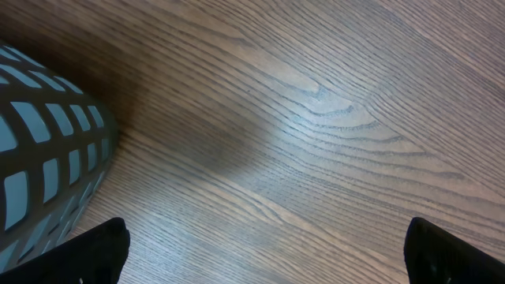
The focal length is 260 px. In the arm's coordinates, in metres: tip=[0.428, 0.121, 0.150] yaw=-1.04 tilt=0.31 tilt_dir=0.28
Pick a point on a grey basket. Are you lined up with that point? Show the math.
Grey basket: at (58, 127)
Spot straight below the gripper: (240, 152)
Offset right in the picture ≈ -0.097 m
Offset up in the picture ≈ 0.034 m
Picture right, in the arm's axes = (cos(yaw), sin(yaw)) = (cos(-1.04), sin(-1.04)) = (0.506, -0.862)
Picture up, in the arm's axes = (-sin(yaw), cos(yaw)) = (0.862, 0.506)
Move = offset right × picture right + offset up × picture up = -0.097 × (0.506, -0.862) + 0.034 × (0.862, 0.506) = (-0.020, 0.101) m
Target = tip + move = (0.428, 0.121) + (-0.020, 0.101) = (0.408, 0.222) m
Distance to move = √((-0.020)² + 0.101²) = 0.103 m
Lined up (within 0.02 m)? 0.103 ≥ 0.02, so no
